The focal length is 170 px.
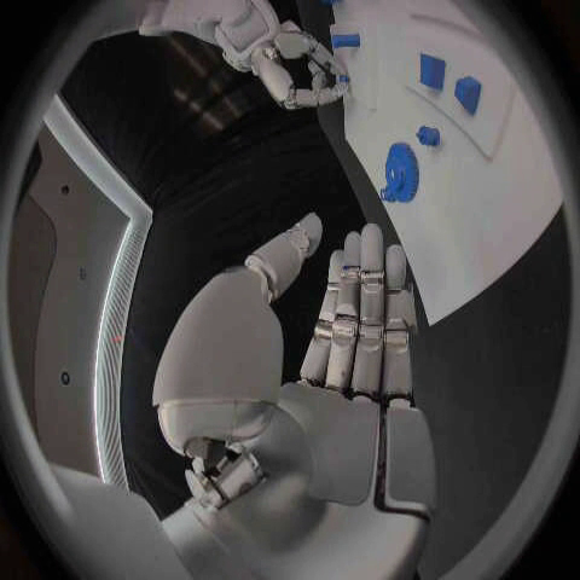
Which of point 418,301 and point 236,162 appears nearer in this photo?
point 418,301

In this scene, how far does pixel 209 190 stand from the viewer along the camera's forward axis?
1.01 meters

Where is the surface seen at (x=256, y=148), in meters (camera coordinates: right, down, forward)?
(-0.255, -0.798, 0.973)

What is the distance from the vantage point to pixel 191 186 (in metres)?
1.13

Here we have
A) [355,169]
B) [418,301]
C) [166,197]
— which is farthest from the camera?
[166,197]

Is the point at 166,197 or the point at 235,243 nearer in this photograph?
the point at 235,243

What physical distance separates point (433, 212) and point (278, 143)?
3.553 ft

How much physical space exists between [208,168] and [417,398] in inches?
62.66

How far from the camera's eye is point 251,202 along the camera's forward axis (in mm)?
832

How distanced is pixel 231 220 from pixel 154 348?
0.79m

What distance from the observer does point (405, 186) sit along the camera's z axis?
15.4 cm

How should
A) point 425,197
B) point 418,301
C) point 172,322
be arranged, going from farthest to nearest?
point 172,322 → point 418,301 → point 425,197

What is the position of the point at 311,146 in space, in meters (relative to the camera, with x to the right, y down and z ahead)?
(0.104, -0.667, 0.815)

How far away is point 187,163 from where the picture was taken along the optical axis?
40.12 inches

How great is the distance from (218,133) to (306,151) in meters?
0.72

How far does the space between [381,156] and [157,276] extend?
4.368 feet

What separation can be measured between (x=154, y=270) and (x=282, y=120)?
127.6 cm

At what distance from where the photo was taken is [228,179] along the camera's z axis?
0.97 m

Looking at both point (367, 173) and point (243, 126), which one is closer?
point (367, 173)

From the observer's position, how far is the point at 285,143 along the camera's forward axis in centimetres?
89.3

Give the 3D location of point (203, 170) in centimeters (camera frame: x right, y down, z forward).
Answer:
(-73.9, -78.8, 110.3)

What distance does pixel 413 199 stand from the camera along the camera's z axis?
0.524 ft

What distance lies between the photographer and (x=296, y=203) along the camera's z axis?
728mm
